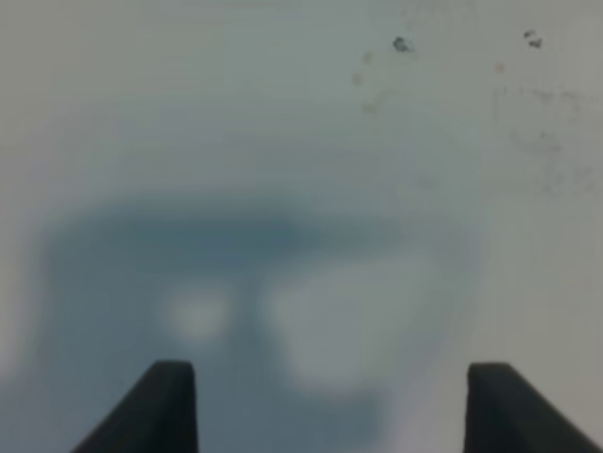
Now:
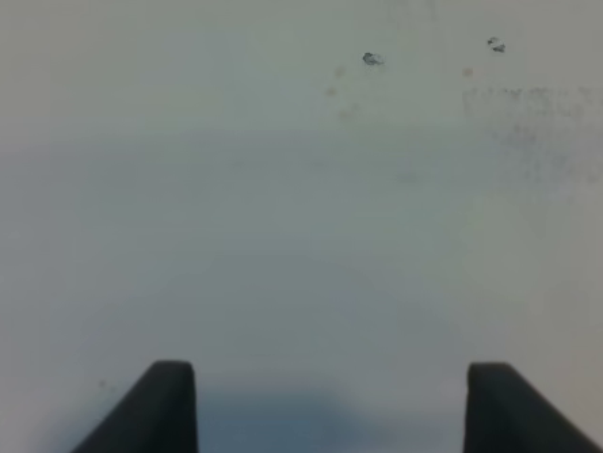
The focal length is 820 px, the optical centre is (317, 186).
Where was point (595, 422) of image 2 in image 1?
hidden
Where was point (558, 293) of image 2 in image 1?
[563, 316]
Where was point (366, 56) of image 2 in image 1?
[397, 41]
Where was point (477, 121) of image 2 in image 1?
[503, 124]
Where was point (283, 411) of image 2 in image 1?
[284, 416]
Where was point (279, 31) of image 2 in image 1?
[310, 6]
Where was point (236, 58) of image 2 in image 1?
[263, 33]
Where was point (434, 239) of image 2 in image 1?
[446, 249]
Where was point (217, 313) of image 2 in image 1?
[226, 311]
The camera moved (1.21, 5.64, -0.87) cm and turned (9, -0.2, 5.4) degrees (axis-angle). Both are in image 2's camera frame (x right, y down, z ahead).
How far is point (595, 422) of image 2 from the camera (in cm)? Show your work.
Same point in image 1: hidden, so can't triangulate
Depth: about 33.1 cm
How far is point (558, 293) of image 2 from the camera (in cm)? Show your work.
Same point in image 1: (563, 316)
Lens distortion: small
With the camera's turn undone = (563, 316) rotated by (-9, 0.2, -5.4) degrees = (593, 427)
Shift in y = 427 - 293 = 134 px
Pixels from centre = 427 - 186 = 241 px
Depth = (focal length * move down - pixels from centre * move ahead) / shift = (820 * 5.64 - 241 * (-0.87)) / 134 = (4624.8 - (-209.67)) / 134 = 4834.47 / 134 = 36.1 cm
